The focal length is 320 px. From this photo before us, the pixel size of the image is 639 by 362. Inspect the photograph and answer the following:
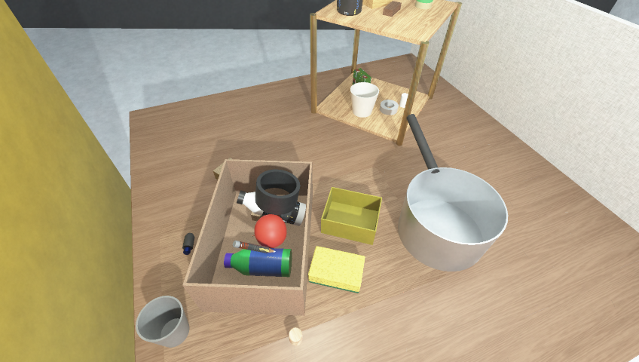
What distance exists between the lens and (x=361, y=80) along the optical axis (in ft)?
3.41

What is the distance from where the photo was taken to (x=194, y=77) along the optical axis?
8.365 ft

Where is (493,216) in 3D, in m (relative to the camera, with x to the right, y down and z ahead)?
(0.376, 0.077, 0.687)

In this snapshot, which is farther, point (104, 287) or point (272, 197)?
point (104, 287)

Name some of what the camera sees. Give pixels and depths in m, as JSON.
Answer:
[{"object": "marker", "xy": [252, 246], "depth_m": 0.598}, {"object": "sponge", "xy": [336, 269], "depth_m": 0.641}, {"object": "cylinder", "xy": [295, 336], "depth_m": 0.565}]

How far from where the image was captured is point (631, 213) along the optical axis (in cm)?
74.8

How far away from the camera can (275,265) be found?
2.056 ft

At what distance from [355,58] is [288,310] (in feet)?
2.98

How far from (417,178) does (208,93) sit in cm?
209.7

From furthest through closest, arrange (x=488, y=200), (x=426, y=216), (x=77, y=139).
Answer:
(x=77, y=139) → (x=426, y=216) → (x=488, y=200)

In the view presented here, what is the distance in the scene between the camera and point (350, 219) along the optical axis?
76.1cm

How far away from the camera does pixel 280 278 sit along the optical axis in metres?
0.66

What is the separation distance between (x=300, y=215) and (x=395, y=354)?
327mm

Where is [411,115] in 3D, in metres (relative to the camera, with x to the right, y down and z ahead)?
(0.233, -0.164, 0.803)

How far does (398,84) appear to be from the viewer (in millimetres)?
1167

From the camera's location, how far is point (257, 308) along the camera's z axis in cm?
59.2

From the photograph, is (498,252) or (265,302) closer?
(265,302)

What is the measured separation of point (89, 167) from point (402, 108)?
3.240 ft
